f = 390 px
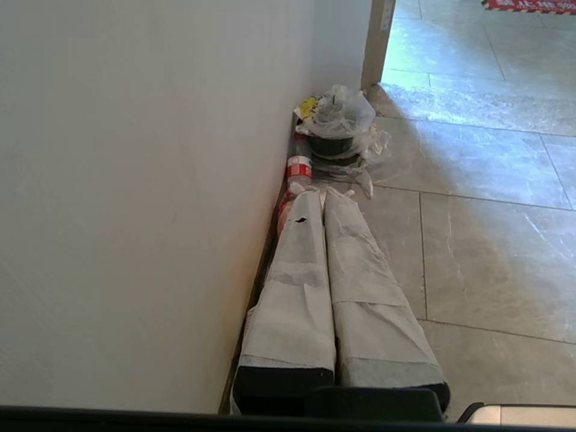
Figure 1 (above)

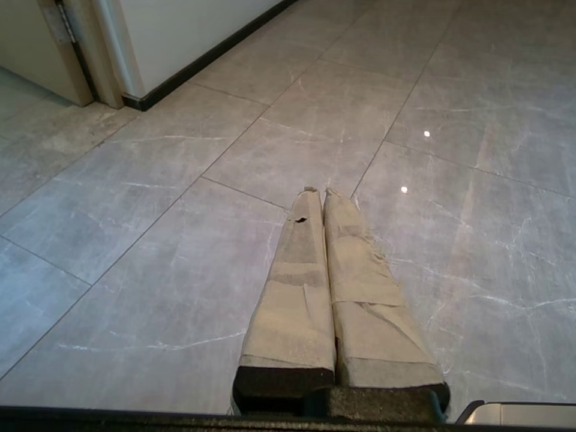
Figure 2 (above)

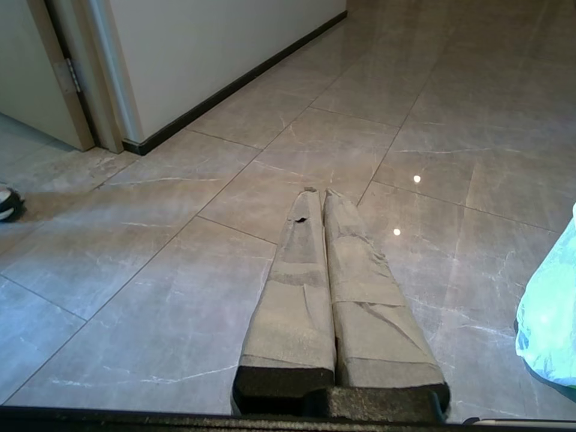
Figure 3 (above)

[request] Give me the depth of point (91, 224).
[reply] 43.9 inches.
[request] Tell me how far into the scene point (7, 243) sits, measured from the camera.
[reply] 41.4 inches.
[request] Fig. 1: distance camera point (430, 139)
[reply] 50.5 inches.
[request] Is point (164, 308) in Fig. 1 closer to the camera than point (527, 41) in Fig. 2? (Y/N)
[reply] Y.
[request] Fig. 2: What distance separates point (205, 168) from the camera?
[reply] 44.8 inches.
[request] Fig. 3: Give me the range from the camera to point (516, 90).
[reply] 76.1 inches.
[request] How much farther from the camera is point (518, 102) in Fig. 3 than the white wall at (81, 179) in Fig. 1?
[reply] 62.5 inches.
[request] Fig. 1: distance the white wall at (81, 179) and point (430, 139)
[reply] 48.2 inches.
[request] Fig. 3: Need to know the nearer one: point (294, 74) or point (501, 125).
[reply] Point (501, 125).
